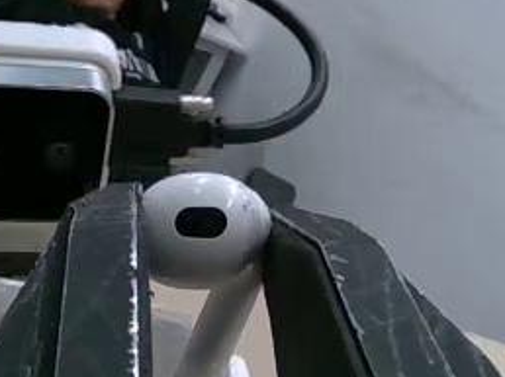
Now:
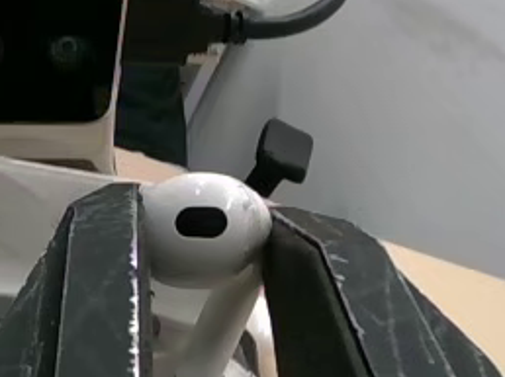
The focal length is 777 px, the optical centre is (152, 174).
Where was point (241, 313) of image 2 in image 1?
on the gripper
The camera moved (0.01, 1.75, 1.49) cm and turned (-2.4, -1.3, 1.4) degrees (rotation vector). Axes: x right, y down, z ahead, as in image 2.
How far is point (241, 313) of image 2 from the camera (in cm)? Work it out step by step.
In image 1: it moves with the camera, so can't triangulate
Depth by eye ~ 10.6 cm
